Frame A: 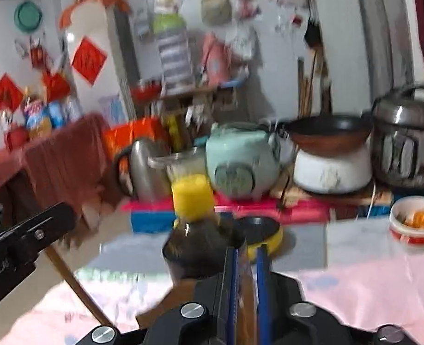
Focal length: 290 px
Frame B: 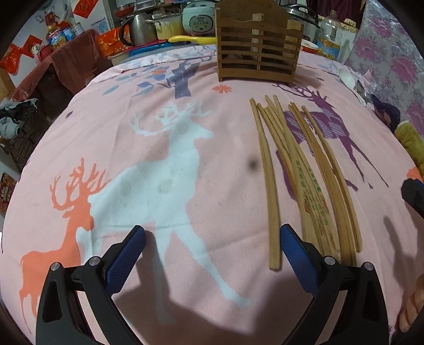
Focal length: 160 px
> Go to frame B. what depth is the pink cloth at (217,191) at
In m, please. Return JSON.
{"value_m": 0.13}
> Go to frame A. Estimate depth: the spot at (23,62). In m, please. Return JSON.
{"value_m": 2.23}
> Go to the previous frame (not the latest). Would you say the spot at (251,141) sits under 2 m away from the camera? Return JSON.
{"value": true}
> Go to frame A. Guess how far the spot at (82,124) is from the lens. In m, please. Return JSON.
{"value_m": 1.86}
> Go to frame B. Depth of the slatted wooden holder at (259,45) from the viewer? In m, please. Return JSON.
{"value_m": 0.19}
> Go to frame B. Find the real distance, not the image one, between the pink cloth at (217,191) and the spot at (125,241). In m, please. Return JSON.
{"value_m": 0.08}
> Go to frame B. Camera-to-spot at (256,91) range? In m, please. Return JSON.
{"value_m": 0.22}
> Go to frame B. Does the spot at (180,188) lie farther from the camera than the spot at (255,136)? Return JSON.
{"value": false}
